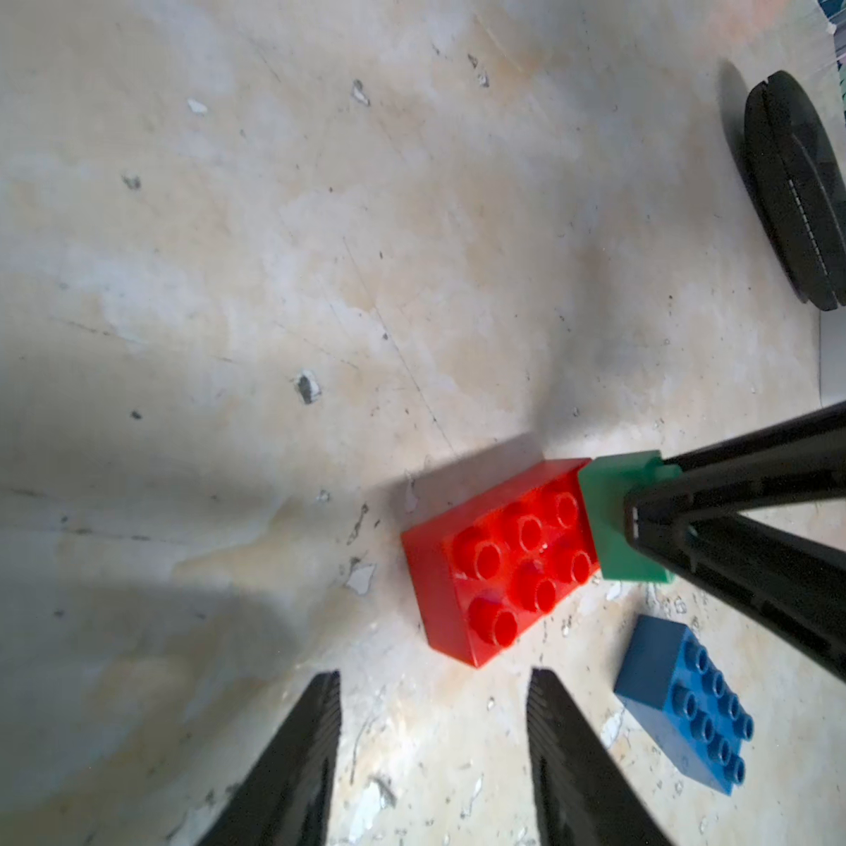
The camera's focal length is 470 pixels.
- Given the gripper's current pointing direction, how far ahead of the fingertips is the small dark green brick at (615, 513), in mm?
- 44 millimetres
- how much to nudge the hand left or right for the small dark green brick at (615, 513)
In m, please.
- right 0.048 metres
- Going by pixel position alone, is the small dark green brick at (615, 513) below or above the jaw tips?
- above
